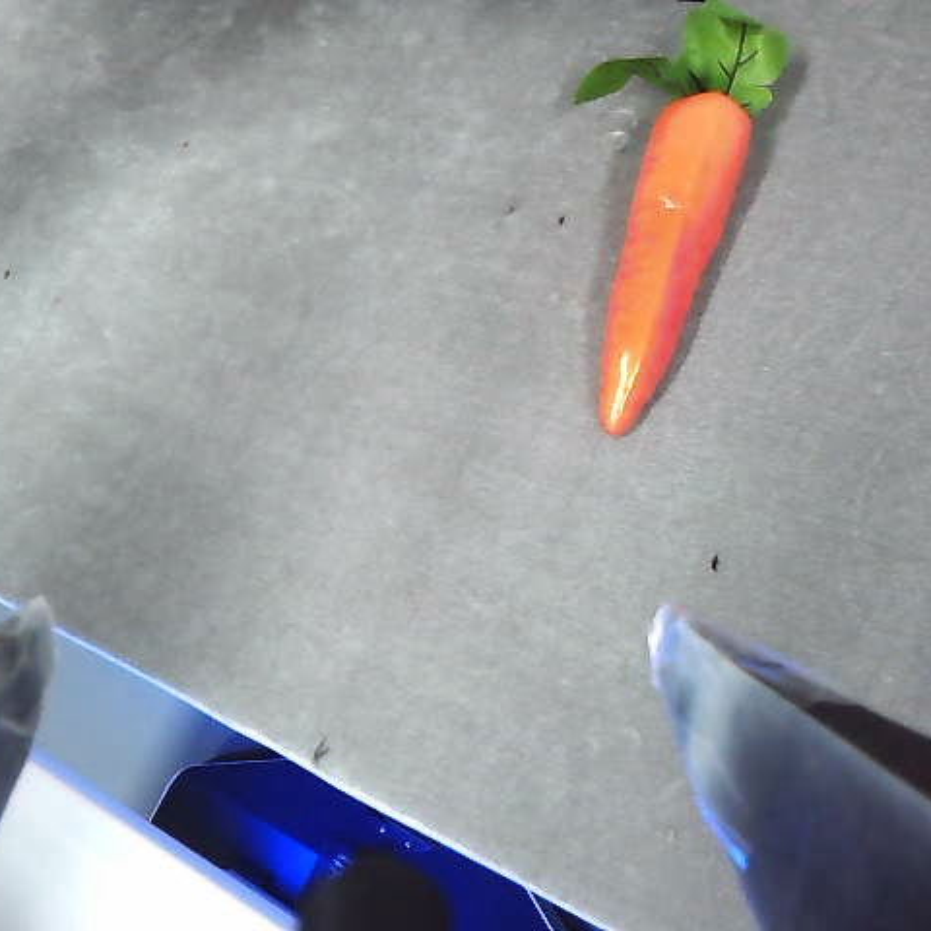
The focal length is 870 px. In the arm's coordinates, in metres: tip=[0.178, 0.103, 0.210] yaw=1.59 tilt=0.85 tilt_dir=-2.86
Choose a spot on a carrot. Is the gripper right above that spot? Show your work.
Carrot: pixel (726, 68)
Going straight down, the gripper lands at: (512, 776)
Gap right in the image: about 0.107 m
Gap up in the image: about 0.262 m
Image right, in the arm's axes = (cos(yaw), sin(yaw)) = (cos(1.59), sin(1.59)) = (-0.019, 1.000)
Image up, in the arm's axes = (-sin(yaw), cos(yaw)) = (-1.000, -0.019)
Move = gap right * image right + gap up * image up = 0.107 * (-0.019, 1.000) + 0.262 * (-1.000, -0.019) = (-0.264, 0.102) m
Goal = tip + move = (0.178, 0.103) + (-0.264, 0.102) = (-0.086, 0.205) m
Length of the move = sqrt((-0.264)^2 + 0.102^2) = 0.283 m
Lined up (within 0.02 m)? 0.283 >= 0.02, so no
